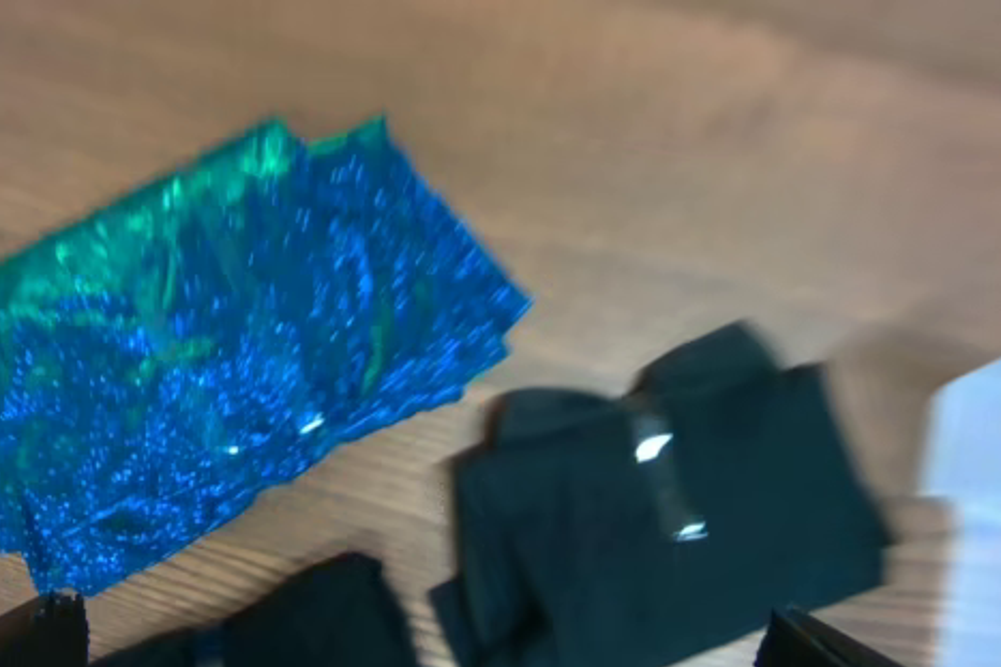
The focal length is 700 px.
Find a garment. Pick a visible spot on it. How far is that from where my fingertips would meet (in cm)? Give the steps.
Where the fingertips would meet: at (411, 635), depth ≈ 9.5 cm
Garment: at (584, 599), depth ≈ 31.1 cm
Forward = object depth − fingertip depth = 31.1 − 9.5 = 21.6 cm
Right of the fingertips ≈ 7.5 cm
Down from the fingertips ≈ 6.0 cm
Distance = √(forward² + right² + down²) = √(21.6² + 7.5² + 6.0²) = 23.6 cm
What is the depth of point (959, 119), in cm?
39.8
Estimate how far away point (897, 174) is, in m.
0.392
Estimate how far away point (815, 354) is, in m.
0.370
